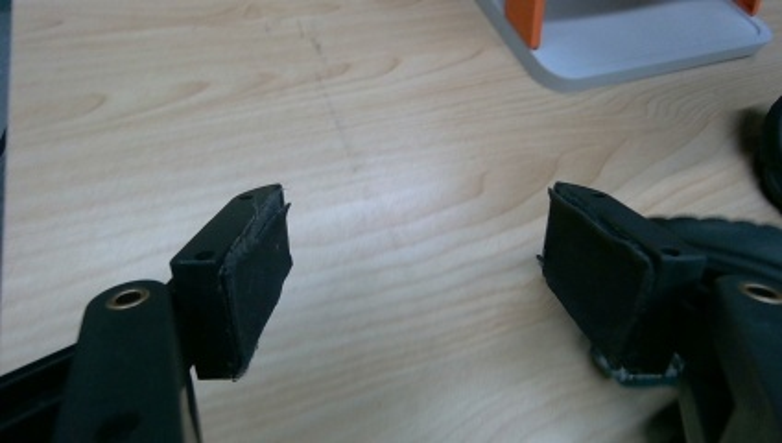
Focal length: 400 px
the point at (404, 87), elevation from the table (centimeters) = 0.0
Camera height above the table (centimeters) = 17.3
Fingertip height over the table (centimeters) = 8.3
